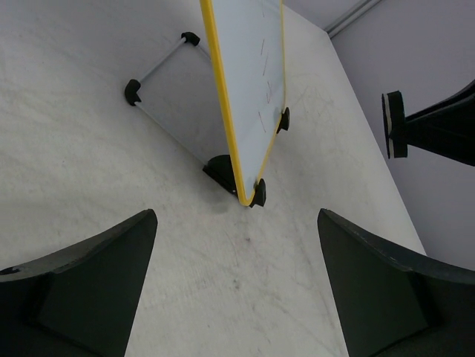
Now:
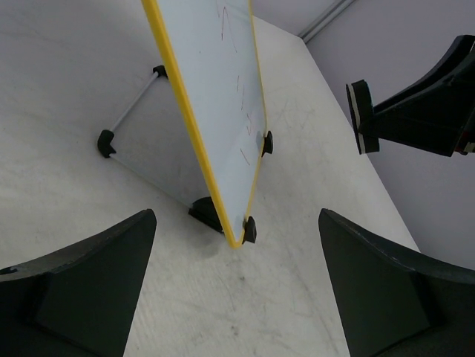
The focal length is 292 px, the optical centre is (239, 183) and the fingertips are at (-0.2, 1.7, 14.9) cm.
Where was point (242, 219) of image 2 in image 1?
[253, 181]
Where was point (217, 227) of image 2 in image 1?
[229, 187]
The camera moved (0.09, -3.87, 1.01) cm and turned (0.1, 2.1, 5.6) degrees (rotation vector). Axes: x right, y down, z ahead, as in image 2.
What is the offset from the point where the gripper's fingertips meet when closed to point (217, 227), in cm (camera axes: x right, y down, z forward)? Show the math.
Match in image 1: (229, 187)
Lens distortion: small
With the camera's turn undone = (229, 187) rotated by (-0.1, -2.1, -5.6) degrees = (219, 189)
Parallax in y = 189 − 227 = -38 px
Pixels from centre = 189 − 183 = 6 px
Depth = (focal length × move down − pixels from centre × move ahead) ÷ parallax = (292 × (-3.87) − 6 × 1.01) ÷ (-38) = (-1130.04 − 6.06) ÷ (-38) = -1136.1 ÷ (-38) = 29.9 cm
Right of the camera = (x − centre x) × depth ÷ focal length = (217 − 239) × 29.9 ÷ 292 = -2.3 cm
Down from the camera = (y − centre y) × depth ÷ focal length = (227 − 183) × 29.9 ÷ 292 = 4.5 cm
Offset = (right, down, depth) − fingertips = (-2.3, 4.5, 29.9) − (-0.2, 1.7, 14.9) = (-2.1, 2.8, 15.0) cm
Would the fingertips close on that exact spot? no
